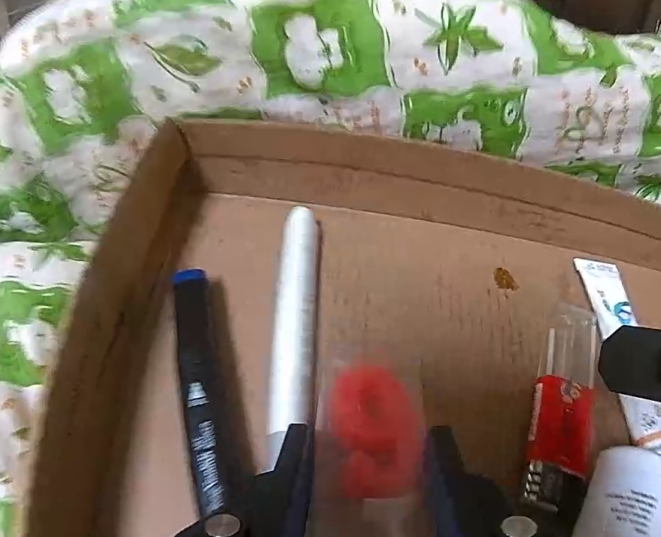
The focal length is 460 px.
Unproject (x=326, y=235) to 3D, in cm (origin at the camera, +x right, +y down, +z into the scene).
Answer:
(-0.2, -1.3, 18.3)

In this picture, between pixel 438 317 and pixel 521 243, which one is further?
pixel 521 243

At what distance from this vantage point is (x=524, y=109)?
150mm

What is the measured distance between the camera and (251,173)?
184mm

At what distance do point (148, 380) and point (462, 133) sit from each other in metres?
0.142

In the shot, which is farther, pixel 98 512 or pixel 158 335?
pixel 158 335

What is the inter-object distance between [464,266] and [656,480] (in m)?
0.110

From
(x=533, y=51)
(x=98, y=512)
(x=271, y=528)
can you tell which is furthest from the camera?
(x=533, y=51)

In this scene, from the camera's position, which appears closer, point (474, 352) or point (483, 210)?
point (474, 352)

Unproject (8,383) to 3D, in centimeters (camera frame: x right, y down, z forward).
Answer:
(-11.2, 3.6, 12.7)

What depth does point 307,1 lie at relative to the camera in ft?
0.465

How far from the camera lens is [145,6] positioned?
136mm

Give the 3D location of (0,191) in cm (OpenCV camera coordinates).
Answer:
(-13.9, -3.6, 15.6)

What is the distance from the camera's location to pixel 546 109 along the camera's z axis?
14.8 centimetres

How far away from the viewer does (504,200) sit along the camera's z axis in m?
0.181

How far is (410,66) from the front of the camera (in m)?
0.149

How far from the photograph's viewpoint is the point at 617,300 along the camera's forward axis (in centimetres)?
17.1

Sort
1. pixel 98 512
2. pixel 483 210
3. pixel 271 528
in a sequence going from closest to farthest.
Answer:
pixel 271 528
pixel 98 512
pixel 483 210

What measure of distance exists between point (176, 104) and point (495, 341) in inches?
5.86

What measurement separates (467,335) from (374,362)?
0.037 m

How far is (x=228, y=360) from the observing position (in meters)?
0.150

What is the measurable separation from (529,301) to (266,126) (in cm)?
12.3

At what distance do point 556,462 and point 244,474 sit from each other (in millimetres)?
100
